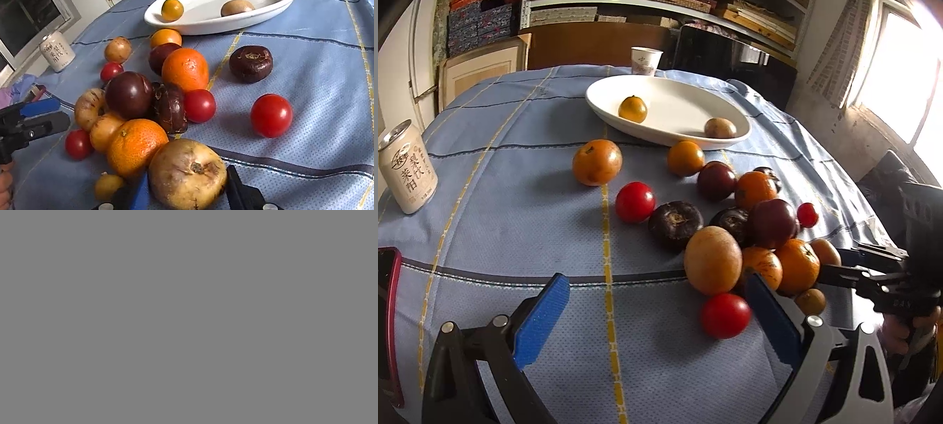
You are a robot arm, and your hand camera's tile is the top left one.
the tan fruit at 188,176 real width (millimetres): 44
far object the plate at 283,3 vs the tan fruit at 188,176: plate
